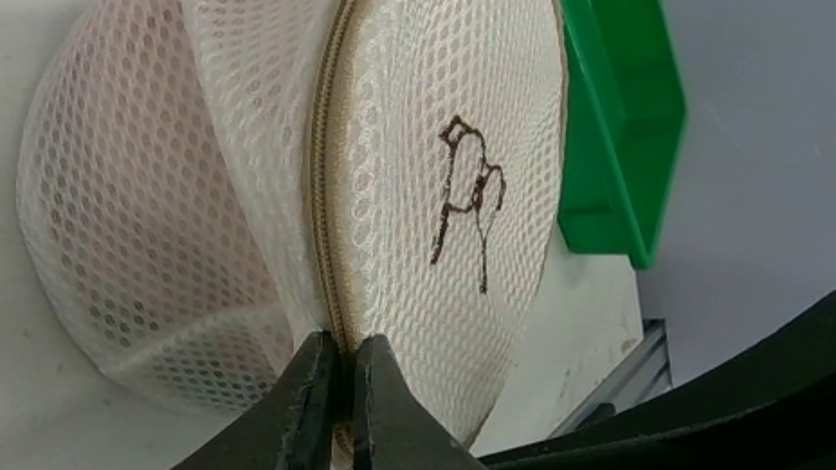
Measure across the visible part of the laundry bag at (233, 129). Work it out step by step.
True size: about 16.3 cm
Opposite edges: (32, 104), (559, 172)
Apparent size = sqrt((559 - 32)^2 + (172 - 104)^2) = 531 px
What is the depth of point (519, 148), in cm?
20.8
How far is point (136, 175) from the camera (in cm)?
18.0
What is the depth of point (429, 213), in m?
0.170
